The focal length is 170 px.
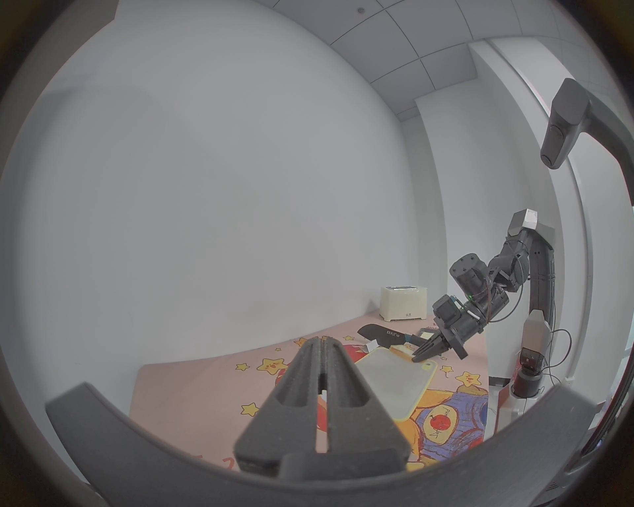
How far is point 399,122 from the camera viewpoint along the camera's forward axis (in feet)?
5.74

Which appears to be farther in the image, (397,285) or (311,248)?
(397,285)

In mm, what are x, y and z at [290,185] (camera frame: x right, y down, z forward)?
(-101, -253, 621)

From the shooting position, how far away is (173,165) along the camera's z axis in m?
0.36

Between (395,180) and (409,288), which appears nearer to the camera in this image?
(409,288)

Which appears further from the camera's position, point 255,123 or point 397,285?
point 397,285

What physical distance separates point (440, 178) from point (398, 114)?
45.59 inches

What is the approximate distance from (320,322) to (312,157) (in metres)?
0.71

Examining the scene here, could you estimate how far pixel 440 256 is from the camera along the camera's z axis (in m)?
1.45

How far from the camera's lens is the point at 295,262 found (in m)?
0.62

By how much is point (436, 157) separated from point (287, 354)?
1994 mm

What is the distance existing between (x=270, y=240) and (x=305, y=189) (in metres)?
0.27

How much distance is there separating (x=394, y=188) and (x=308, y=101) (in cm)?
91.8

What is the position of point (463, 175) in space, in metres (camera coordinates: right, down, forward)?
(1.326, -0.703, 1.176)

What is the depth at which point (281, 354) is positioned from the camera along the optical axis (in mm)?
469

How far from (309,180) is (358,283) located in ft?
1.82

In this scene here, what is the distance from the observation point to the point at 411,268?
1442 mm

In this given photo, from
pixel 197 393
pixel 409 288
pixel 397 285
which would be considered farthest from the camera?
pixel 397 285

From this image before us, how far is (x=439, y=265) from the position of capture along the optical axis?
57.13 inches

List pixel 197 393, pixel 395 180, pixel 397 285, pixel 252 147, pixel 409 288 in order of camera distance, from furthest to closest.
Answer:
pixel 395 180 > pixel 397 285 > pixel 409 288 > pixel 252 147 > pixel 197 393

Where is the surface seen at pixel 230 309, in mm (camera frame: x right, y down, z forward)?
(-252, 167, 458)

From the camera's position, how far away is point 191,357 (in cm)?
36.3

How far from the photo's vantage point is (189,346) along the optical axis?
0.36 m
